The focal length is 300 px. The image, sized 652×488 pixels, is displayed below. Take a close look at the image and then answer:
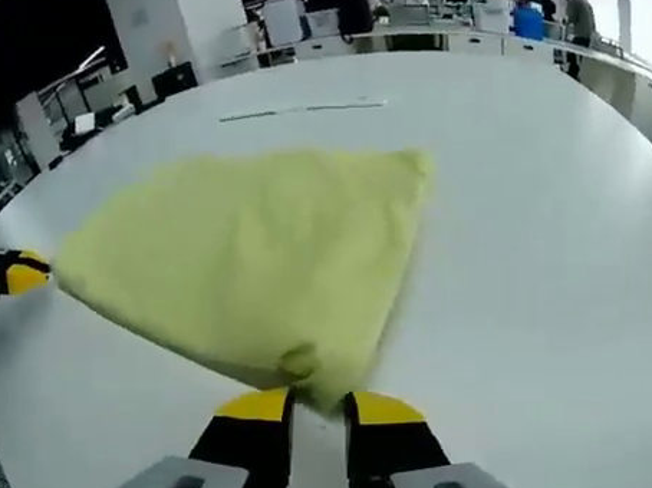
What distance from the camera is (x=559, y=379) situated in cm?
9.9

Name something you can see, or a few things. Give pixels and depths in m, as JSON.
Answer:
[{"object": "strip", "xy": [303, 106], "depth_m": 0.443}]

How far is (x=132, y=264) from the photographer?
0.221m

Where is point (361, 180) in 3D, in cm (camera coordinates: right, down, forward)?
(2.8, -5.1, 23.7)

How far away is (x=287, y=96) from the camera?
1.689ft

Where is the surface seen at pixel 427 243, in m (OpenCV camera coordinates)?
(0.062, 0.000, 0.180)

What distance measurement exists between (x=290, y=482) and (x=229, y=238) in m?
0.166

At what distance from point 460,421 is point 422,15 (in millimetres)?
3762

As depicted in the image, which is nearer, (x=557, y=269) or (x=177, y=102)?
(x=557, y=269)

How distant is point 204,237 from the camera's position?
0.733 feet

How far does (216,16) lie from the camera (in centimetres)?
234.7

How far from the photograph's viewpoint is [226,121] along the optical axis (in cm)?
48.5

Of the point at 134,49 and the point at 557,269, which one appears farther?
the point at 134,49

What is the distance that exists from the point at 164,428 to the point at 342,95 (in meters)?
0.491

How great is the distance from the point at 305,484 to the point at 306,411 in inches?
1.34

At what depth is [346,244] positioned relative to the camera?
0.594 ft

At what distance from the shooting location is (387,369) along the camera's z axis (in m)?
0.127

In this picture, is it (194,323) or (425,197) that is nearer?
(194,323)
